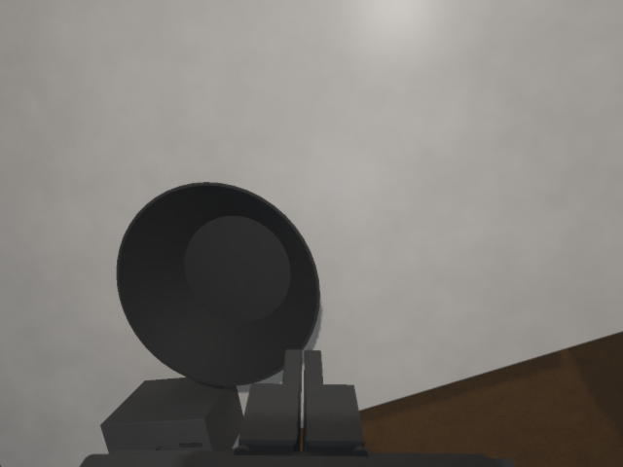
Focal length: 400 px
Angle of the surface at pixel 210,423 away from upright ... 1 deg
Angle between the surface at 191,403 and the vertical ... 0 deg
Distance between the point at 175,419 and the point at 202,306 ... 99 mm
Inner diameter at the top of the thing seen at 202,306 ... 167 mm
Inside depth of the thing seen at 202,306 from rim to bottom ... 52 mm
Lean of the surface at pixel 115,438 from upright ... 90 deg
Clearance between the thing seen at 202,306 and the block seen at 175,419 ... 24 mm
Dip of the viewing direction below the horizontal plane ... 75 deg
